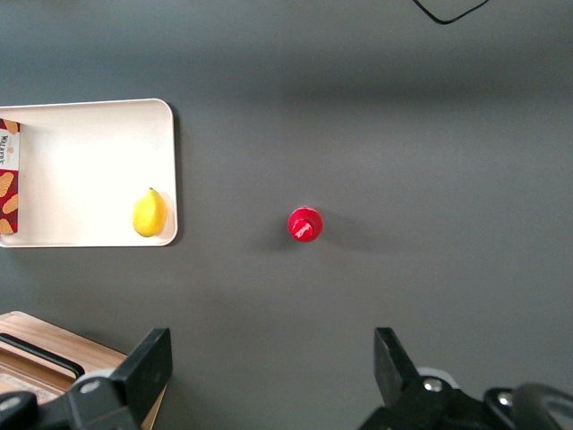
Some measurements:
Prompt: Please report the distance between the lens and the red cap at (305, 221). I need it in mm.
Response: That's 489 mm.

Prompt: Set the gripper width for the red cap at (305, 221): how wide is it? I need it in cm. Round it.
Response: 5 cm, roughly.

